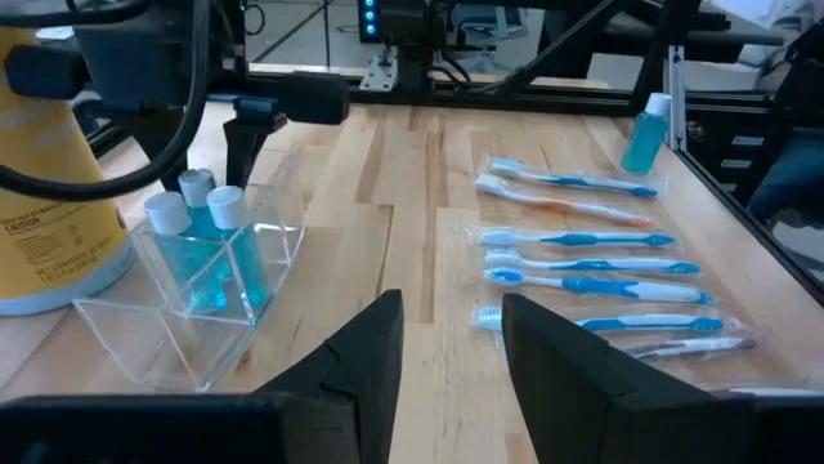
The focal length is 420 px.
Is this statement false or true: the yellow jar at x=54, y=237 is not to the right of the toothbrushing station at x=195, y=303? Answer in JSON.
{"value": "true"}

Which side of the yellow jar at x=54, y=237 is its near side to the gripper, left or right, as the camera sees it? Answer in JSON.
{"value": "right"}

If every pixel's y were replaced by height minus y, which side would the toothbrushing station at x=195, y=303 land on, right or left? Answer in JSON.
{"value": "left"}

